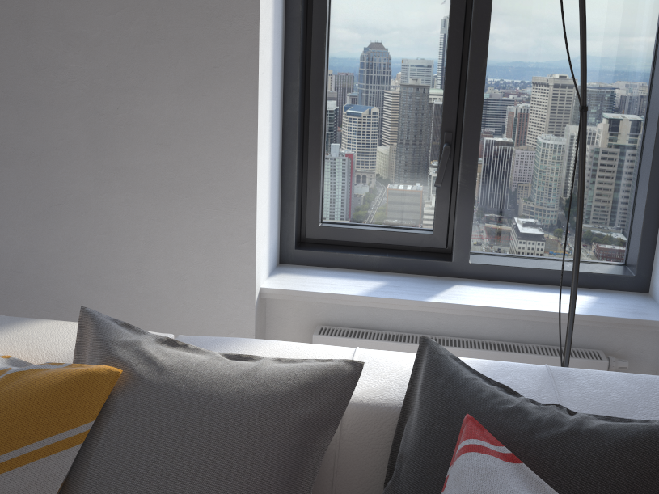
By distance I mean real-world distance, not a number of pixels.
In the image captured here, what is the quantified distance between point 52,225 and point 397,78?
1.26 metres

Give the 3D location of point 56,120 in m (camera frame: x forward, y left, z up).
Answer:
(2.25, 0.85, 0.39)

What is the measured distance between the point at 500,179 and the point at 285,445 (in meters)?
1.60

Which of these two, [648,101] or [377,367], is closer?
[377,367]

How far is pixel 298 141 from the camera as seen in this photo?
8.24ft

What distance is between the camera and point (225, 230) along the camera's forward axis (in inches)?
88.8

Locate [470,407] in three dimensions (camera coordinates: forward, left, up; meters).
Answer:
(1.17, -0.23, -0.26)

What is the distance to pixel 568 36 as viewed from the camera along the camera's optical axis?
2386mm

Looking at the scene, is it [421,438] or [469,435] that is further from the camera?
[421,438]

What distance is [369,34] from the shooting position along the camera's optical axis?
2486mm

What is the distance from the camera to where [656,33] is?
2.34 m

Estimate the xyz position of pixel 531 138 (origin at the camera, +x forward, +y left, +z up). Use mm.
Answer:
(2490, -711, 381)

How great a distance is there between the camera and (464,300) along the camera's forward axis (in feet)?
7.54

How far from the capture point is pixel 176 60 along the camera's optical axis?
2.14 metres

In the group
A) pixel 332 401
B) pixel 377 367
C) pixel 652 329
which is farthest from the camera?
pixel 652 329

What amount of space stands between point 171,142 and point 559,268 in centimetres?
137

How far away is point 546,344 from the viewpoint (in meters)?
2.34

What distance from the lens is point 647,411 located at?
1331mm

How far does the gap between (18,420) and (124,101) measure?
1252 millimetres

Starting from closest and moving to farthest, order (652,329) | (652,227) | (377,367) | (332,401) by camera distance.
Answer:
(332,401) → (377,367) → (652,329) → (652,227)

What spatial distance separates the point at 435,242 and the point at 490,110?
1.67 ft

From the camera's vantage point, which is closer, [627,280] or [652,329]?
[652,329]

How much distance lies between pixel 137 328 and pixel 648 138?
1844mm
